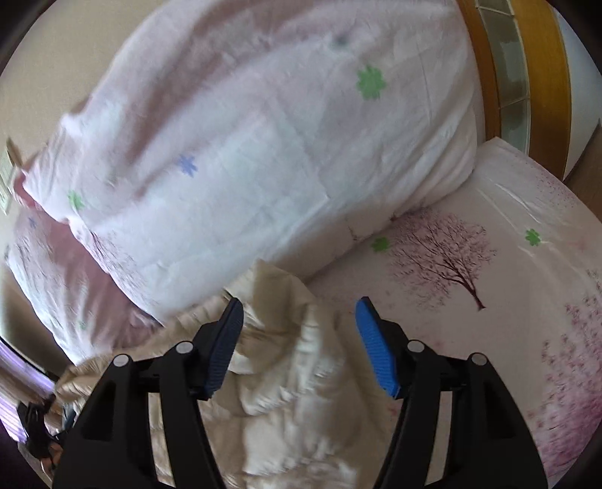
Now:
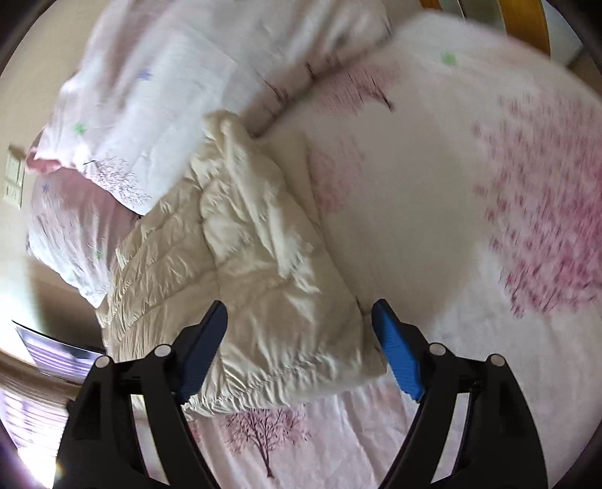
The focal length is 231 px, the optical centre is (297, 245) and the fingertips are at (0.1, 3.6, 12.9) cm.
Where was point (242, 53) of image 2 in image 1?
[343, 190]
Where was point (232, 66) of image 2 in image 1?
[323, 203]
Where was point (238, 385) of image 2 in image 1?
out of view
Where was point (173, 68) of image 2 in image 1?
[235, 176]
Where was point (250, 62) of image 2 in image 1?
[347, 204]
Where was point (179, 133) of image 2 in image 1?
[217, 263]
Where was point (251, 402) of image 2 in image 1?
out of view
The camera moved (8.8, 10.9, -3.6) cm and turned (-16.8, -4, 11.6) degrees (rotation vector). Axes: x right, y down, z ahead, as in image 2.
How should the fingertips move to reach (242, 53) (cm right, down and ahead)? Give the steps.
Same point in image 1: (343, 190)
Lens distortion: too large to triangulate
Estimated depth ≈ 17.7 cm
Right of the camera ≈ -5.9 cm
Down from the camera ≈ -20.4 cm
Offset = (right, down, depth) − fingertips = (-5.9, -20.4, 17.7) − (0.1, 3.6, 12.9) = (-6.0, -24.0, 4.8) cm
Between the fingers? no
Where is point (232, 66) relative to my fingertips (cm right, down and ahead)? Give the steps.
Same point in image 1: (323, 203)
Lens distortion: too large to triangulate
Estimated depth ≈ 18.6 cm
Right of the camera ≈ -7.1 cm
Down from the camera ≈ -19.4 cm
Offset = (right, down, depth) − fingertips = (-7.1, -19.4, 18.6) − (0.1, 3.6, 12.9) = (-7.2, -23.0, 5.7) cm
Between the fingers? no
